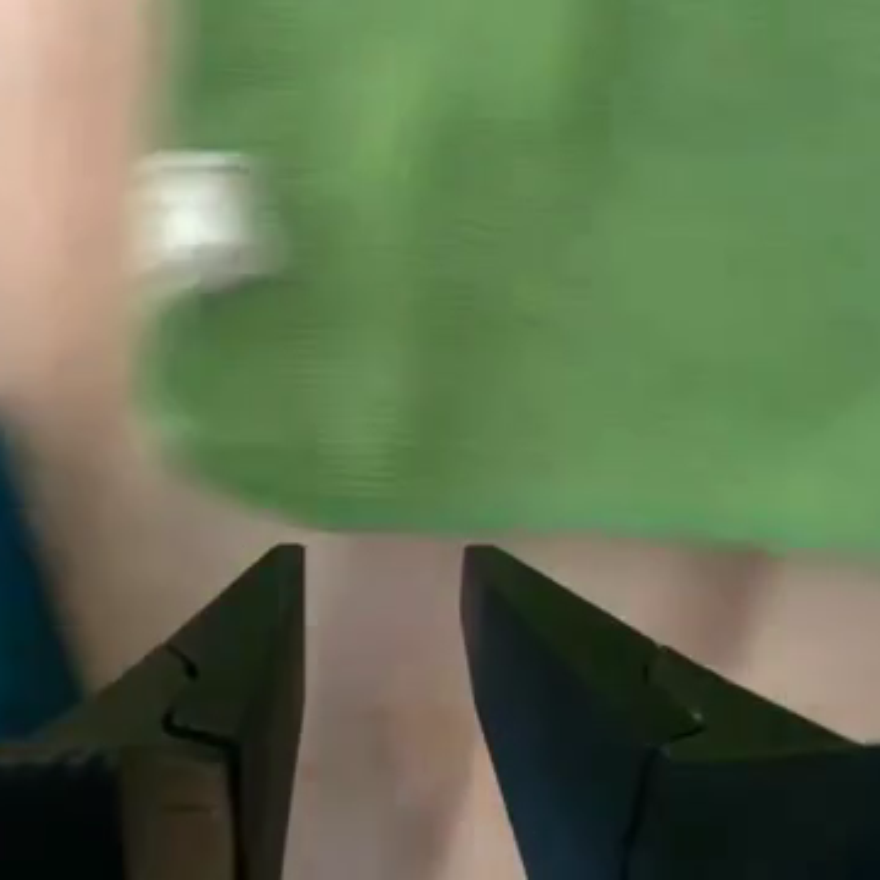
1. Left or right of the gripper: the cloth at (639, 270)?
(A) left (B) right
(B) right
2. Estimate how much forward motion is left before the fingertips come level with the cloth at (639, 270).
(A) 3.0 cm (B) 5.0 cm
(B) 5.0 cm
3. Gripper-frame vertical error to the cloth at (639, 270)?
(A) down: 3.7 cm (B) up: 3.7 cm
(B) up: 3.7 cm
